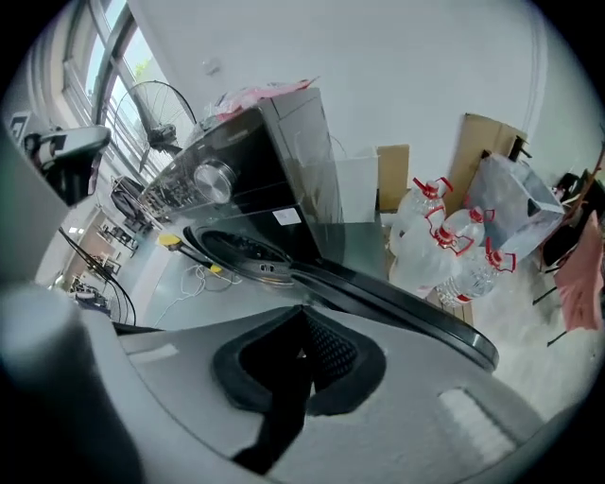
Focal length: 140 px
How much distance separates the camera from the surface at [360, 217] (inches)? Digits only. 37.4
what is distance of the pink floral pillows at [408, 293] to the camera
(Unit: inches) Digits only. Not found
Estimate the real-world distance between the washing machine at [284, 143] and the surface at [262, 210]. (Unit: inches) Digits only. 4.3
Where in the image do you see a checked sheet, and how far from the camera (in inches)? Not in view
